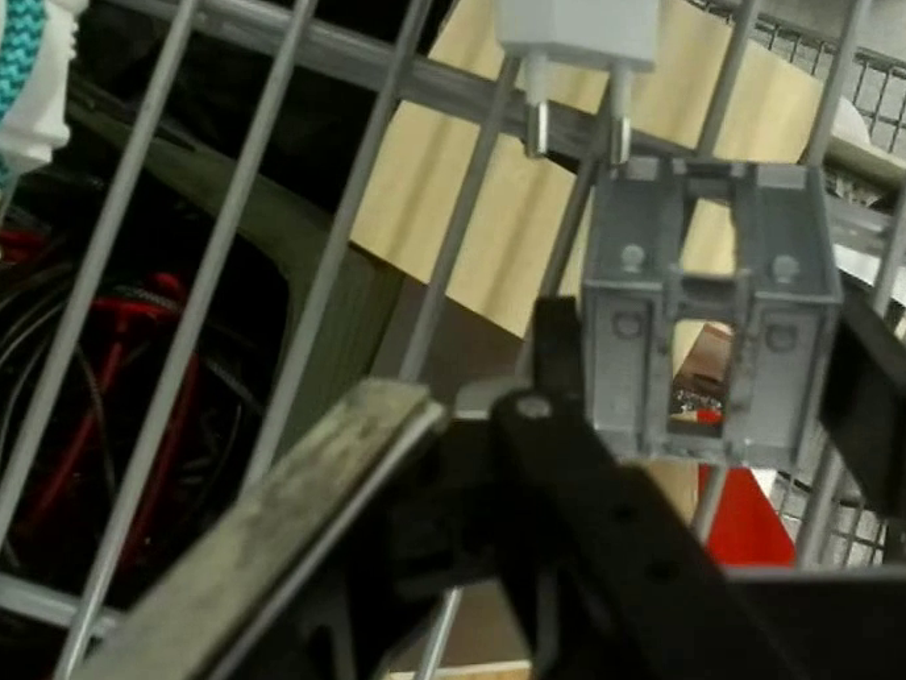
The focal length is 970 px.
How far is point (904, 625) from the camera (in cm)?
8.9
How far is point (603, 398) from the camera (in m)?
0.178
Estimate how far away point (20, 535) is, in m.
0.353
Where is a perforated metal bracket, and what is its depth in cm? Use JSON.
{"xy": [773, 299], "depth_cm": 16.0}
